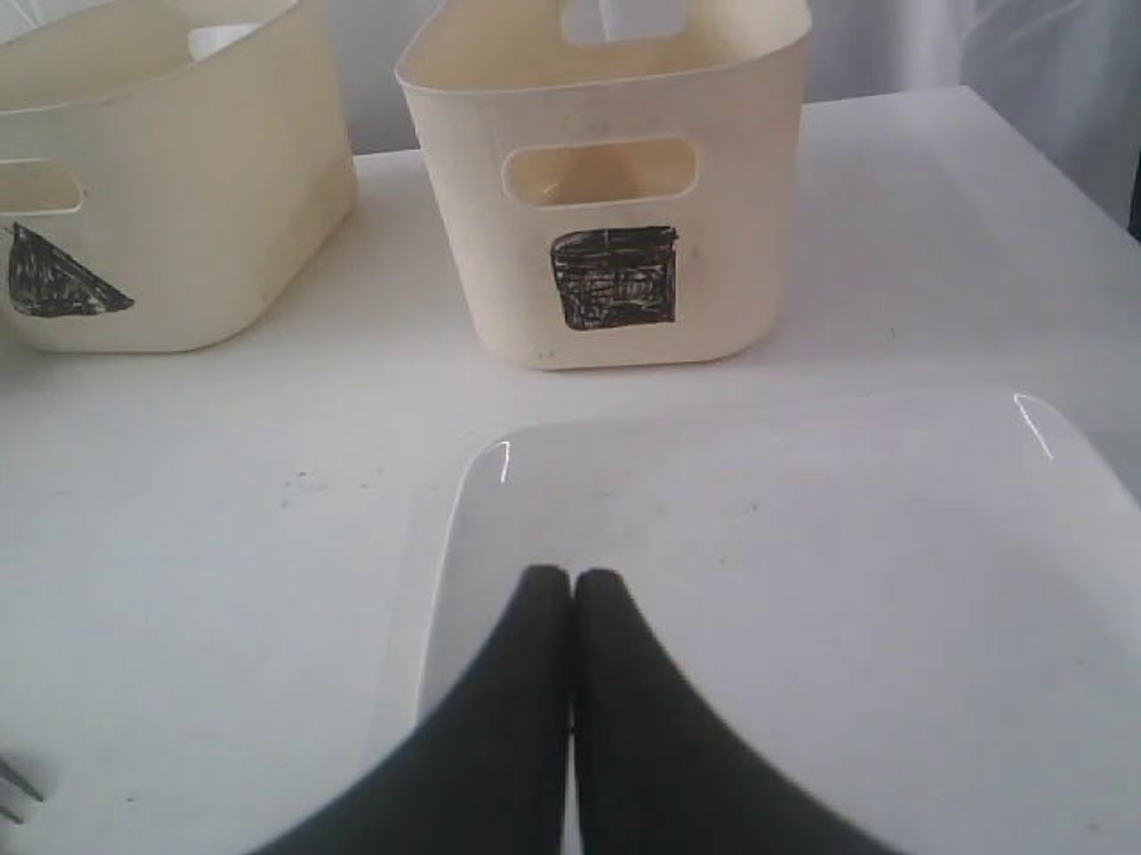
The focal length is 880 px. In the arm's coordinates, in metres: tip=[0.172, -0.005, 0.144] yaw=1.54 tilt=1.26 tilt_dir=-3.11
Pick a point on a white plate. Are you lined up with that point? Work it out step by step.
White plate: at (894, 579)
Spot straight below the gripper: below the image
Gap right in the image ≈ 0.094 m
Gap up in the image ≈ 0.131 m
Image right, in the arm's axes = (cos(yaw), sin(yaw)) = (cos(1.54), sin(1.54)) = (0.031, 1.000)
Image up, in the arm's axes = (-sin(yaw), cos(yaw)) = (-1.000, 0.031)
Move = gap right × image right + gap up × image up = 0.094 × (0.031, 1.000) + 0.131 × (-1.000, 0.031) = (-0.128, 0.098) m
Target = tip + move = (0.172, -0.005) + (-0.128, 0.098) = (0.044, 0.093) m
Length of the move = √((-0.128)² + 0.098²) = 0.161 m
Lined up (within 0.02 m)? 0.161 ≥ 0.02, so no
